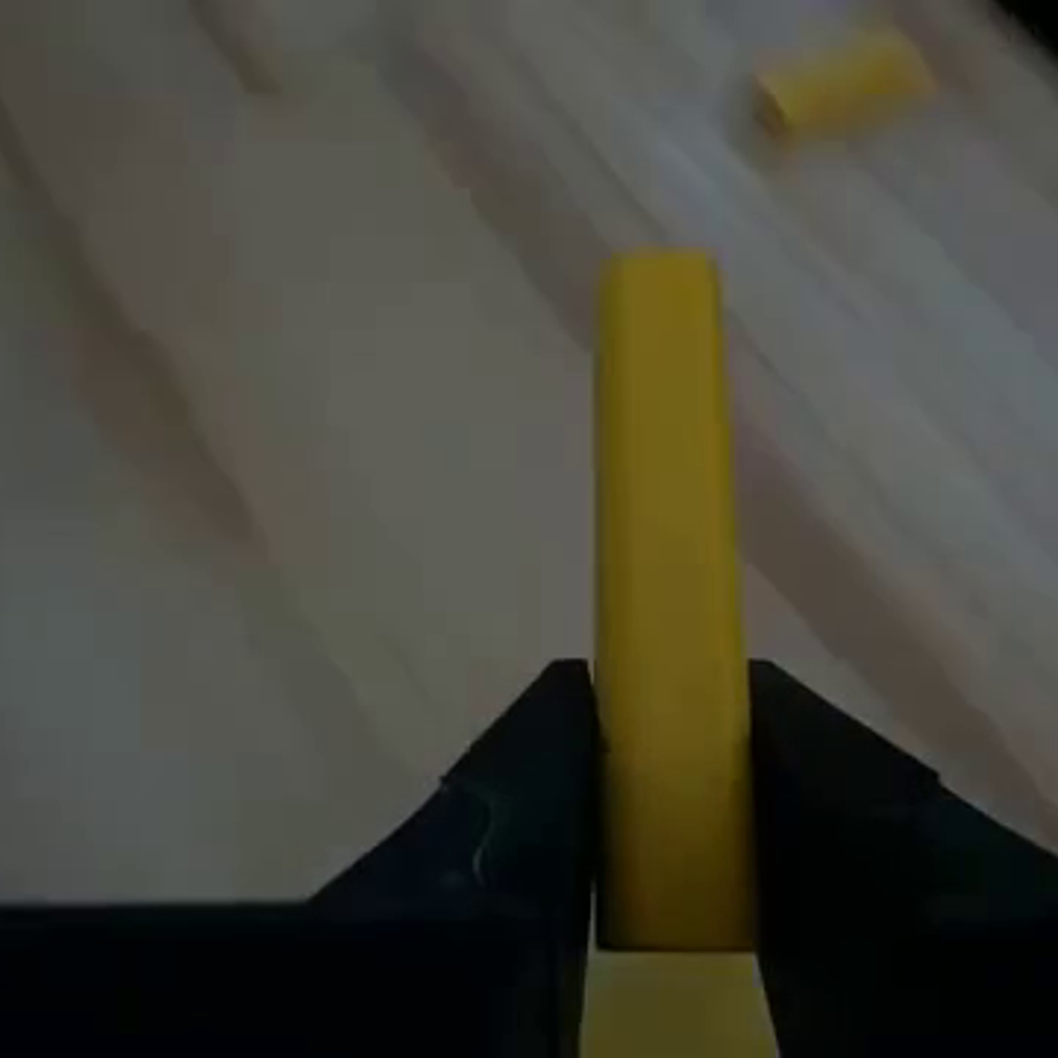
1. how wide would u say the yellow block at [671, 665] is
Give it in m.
0.013 m
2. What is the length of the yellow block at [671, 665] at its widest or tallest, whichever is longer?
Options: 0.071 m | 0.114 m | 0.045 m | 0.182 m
0.071 m
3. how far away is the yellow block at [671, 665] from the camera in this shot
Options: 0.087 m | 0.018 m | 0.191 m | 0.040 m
0.087 m
